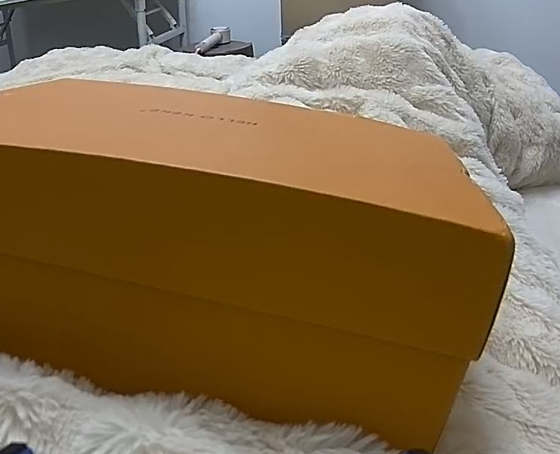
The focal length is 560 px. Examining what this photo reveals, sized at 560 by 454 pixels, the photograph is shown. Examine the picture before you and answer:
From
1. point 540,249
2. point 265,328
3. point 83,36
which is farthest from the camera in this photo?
point 83,36

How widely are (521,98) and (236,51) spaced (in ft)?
4.692

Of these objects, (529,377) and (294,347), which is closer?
(294,347)

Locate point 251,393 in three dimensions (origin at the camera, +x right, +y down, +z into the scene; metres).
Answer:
(-0.012, 0.069, 0.221)

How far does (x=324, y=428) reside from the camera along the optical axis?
21.7cm

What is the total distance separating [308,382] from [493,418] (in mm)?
122

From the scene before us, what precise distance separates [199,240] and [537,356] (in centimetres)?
24.8

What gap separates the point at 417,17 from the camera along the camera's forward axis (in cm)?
72.9

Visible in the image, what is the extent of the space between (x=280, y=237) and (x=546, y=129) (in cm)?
79.1

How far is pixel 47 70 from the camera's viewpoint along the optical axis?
146.4 cm

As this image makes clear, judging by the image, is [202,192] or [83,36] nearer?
[202,192]

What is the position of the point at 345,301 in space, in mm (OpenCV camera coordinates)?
(24, 26, 196)

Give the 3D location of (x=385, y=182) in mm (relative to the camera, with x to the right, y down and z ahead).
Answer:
(42, -18, 214)

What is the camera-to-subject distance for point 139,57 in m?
1.467

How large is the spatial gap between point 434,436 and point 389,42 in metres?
0.572

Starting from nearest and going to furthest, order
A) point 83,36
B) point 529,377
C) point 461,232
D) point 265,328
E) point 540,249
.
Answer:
point 461,232 → point 265,328 → point 529,377 → point 540,249 → point 83,36

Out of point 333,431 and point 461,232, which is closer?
point 461,232

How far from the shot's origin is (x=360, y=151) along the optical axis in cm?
26.6

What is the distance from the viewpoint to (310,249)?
7.54 inches

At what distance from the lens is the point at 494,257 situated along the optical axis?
179 mm

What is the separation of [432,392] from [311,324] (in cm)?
5.7

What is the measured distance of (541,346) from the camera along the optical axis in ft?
1.090

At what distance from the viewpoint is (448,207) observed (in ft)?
0.634
